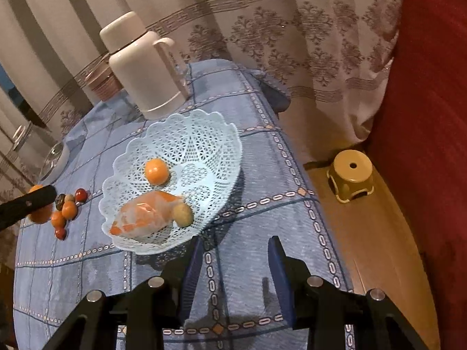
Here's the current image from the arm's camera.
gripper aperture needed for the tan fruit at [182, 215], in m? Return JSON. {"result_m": 0.028}
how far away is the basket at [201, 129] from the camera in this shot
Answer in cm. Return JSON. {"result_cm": 30.7}
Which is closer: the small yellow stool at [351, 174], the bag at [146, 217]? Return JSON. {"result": "bag"}
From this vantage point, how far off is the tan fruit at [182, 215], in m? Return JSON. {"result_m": 0.233}
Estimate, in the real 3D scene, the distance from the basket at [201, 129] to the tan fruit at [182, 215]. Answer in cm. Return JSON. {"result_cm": 14.0}
